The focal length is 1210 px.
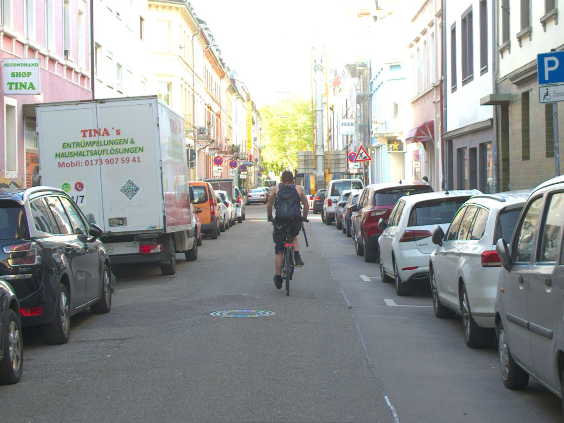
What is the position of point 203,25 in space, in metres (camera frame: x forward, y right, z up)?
(78.58, -5.11, 12.01)

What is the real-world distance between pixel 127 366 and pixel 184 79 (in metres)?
60.6

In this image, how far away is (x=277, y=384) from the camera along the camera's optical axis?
360 inches

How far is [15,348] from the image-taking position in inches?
377

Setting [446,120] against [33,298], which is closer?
[33,298]

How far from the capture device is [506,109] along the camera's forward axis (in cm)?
3148

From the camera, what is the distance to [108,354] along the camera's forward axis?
37.0 ft

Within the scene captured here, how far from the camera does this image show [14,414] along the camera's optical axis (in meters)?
8.28

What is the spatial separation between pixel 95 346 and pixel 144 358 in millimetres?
1365

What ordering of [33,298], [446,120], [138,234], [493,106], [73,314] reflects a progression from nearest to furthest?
[33,298] < [73,314] < [138,234] < [493,106] < [446,120]

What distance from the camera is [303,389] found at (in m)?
9.02

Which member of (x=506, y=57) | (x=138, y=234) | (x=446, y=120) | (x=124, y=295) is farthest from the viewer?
(x=446, y=120)

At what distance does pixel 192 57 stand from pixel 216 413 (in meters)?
65.6

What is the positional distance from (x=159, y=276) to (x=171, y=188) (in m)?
1.65

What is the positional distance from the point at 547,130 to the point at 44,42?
12.5 metres

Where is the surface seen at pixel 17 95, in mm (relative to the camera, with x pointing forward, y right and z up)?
(27406, -6000, 2606)

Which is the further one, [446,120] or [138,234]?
[446,120]

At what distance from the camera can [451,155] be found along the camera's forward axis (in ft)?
145

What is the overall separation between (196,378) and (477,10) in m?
29.0

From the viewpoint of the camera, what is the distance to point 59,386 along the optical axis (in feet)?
30.6

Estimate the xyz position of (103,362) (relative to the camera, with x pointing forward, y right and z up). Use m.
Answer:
(10.73, -1.58, -1.33)

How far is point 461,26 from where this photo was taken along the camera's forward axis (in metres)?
40.8

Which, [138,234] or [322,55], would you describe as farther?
[322,55]
